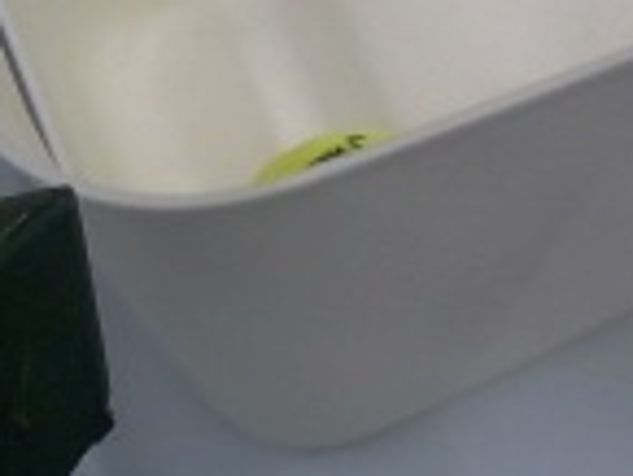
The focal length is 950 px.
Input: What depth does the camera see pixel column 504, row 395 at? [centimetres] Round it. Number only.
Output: 26
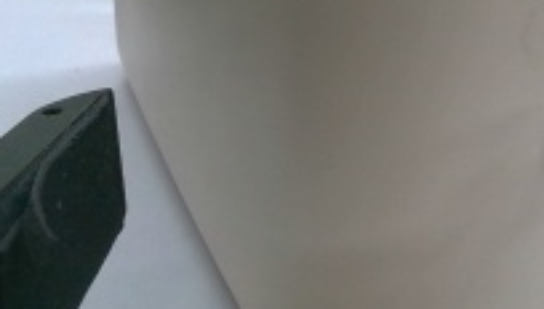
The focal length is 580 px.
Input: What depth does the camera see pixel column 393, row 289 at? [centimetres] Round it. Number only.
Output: 14
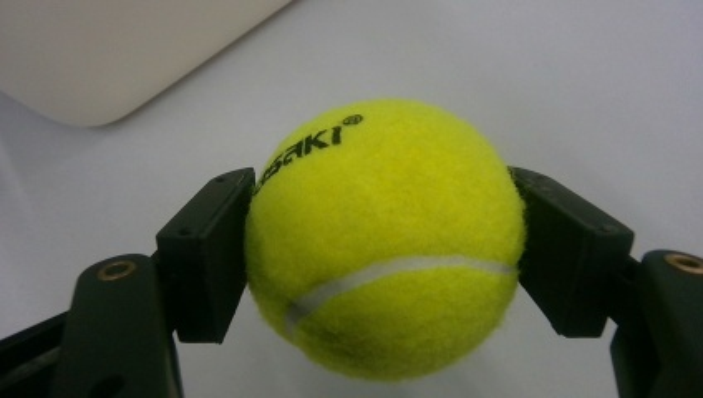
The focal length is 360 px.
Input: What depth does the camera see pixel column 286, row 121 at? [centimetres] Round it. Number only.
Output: 20
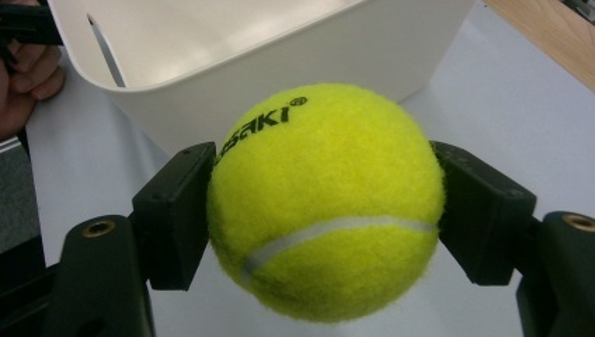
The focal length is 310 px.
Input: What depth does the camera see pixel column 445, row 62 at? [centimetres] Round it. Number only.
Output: 31
